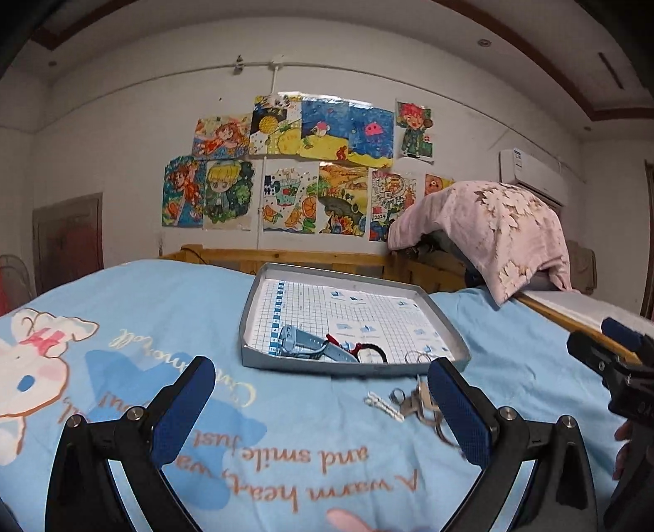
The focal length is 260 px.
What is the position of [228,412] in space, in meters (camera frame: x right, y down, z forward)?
(-0.098, 0.144, 0.211)

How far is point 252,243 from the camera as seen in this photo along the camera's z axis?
123.3 centimetres

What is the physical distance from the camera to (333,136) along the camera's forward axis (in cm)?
119.7

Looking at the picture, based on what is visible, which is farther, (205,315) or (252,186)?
(252,186)

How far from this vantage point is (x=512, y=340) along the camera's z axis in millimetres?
359

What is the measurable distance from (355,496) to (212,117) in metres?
1.483

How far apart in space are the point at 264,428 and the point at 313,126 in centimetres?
130.2

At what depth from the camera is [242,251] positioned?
3.963 feet

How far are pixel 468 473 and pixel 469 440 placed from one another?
173 mm

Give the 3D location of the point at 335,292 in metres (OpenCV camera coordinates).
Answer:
(0.016, 0.052, 0.507)

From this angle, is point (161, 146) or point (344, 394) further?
point (161, 146)

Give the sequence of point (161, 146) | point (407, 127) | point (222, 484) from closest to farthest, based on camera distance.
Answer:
1. point (222, 484)
2. point (161, 146)
3. point (407, 127)

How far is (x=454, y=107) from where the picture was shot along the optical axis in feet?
4.118

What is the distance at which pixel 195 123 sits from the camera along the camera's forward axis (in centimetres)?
107.2

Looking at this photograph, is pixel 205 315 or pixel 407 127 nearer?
pixel 205 315

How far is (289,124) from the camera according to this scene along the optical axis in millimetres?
1155

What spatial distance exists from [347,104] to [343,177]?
1.405ft

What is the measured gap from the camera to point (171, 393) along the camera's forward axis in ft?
0.226

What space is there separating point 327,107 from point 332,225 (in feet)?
2.120

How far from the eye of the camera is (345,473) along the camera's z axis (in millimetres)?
163

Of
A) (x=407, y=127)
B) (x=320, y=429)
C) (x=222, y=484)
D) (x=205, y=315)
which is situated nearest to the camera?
(x=222, y=484)

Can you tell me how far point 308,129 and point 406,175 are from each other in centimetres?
57.2

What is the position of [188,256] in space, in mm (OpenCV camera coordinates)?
(-654, -53, 1090)
